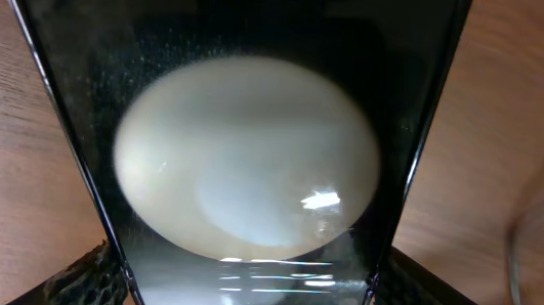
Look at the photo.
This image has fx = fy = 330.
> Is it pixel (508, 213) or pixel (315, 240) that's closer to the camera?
pixel (315, 240)
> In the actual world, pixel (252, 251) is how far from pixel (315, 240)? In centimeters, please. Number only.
1.7
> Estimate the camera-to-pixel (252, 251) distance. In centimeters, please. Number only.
9.0
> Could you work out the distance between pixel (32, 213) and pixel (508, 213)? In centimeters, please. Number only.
39.2
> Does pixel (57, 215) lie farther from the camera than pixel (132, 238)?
Yes
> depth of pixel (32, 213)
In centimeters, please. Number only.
24.7
